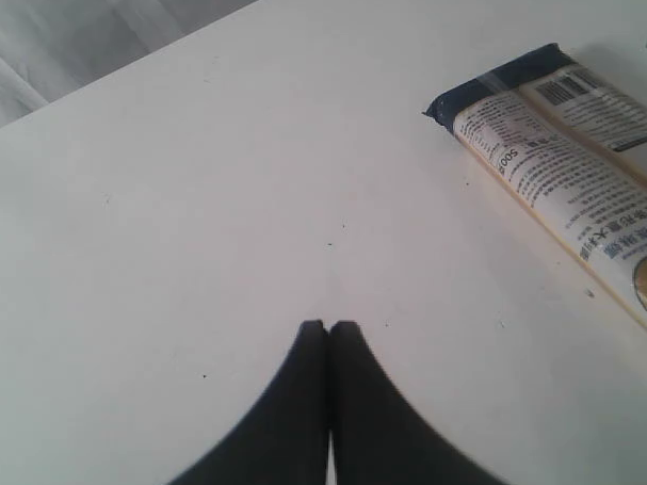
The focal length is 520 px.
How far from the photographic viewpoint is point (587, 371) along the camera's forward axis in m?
0.220

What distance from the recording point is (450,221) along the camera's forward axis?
11.84 inches

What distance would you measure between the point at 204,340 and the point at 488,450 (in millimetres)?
175

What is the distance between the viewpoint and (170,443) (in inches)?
11.16

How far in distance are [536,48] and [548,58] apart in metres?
0.045

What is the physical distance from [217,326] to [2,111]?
2.236 ft

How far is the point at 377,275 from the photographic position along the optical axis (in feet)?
0.973

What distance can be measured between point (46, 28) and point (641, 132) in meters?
0.745

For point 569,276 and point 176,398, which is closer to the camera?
point 569,276

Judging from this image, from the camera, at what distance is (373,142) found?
37.7 cm

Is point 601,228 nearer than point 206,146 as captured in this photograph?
Yes

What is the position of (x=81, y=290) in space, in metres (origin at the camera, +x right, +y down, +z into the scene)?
(-0.187, 0.037, 0.409)

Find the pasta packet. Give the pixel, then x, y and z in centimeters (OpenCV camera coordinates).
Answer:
(568, 147), at (12.2, -4.7, 26.2)

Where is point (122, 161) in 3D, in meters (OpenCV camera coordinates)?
(-0.201, -0.081, 0.523)

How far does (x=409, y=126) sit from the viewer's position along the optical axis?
37.1 centimetres

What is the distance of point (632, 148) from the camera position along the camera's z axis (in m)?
0.248

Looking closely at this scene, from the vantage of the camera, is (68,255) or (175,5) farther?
(175,5)

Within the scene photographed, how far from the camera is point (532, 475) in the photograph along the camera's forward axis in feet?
0.673
